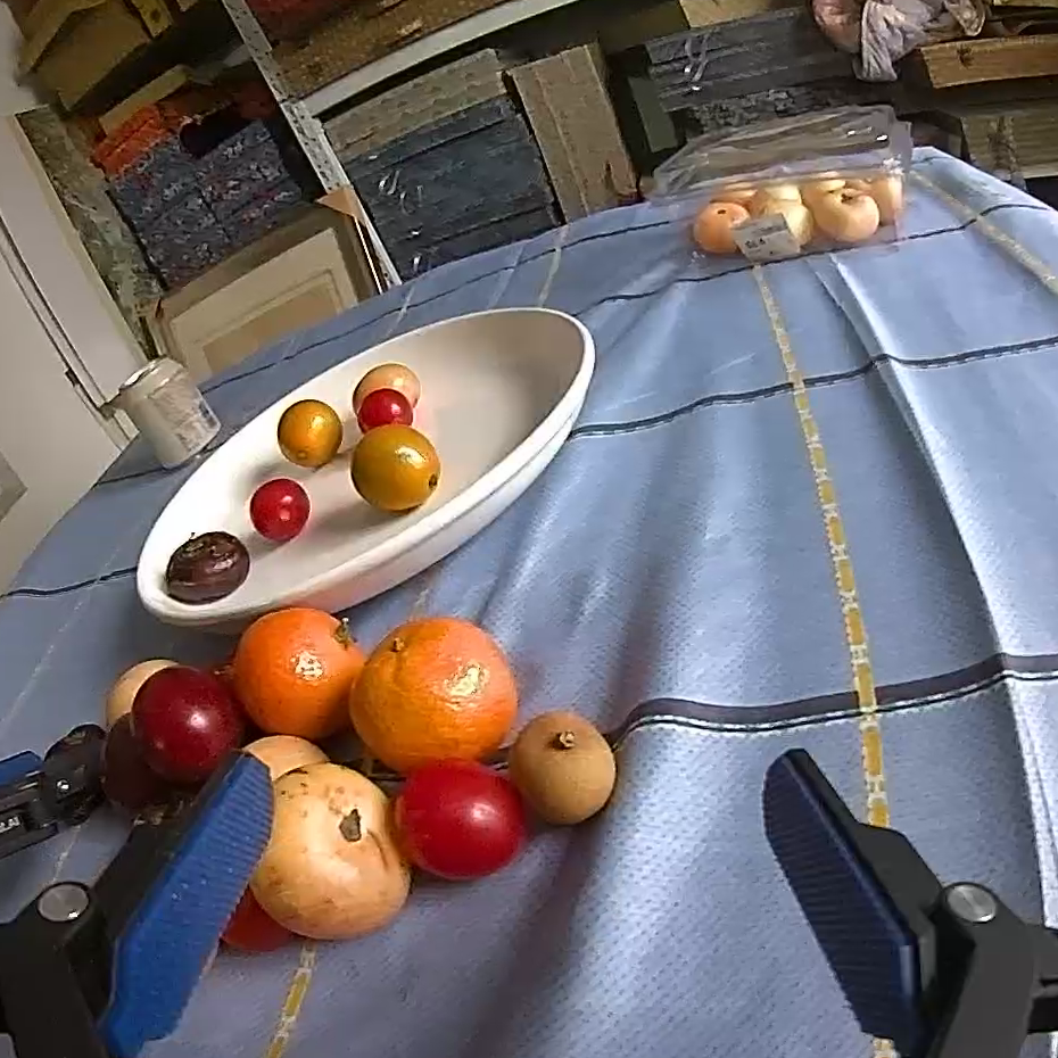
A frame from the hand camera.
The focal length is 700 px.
### Which sits further from the lens, the plate at x=504, y=378 or the small brown round fruit at x=561, y=762?
The plate

### I need the width of the small brown round fruit at x=561, y=762. Use centimeters.
Approximately 2.4 cm

### Give me the depth of the red tomato at x=460, y=819. Use centimeters.
Approximately 15.8 cm

### For a two-finger grasp, how wide is the red tomato at x=460, y=819? Use centimeters.
Approximately 3.2 cm

### Distance of the small brown round fruit at x=561, y=762 relative to the plate at x=504, y=378? Use centimeters.
Approximately 26.1 cm

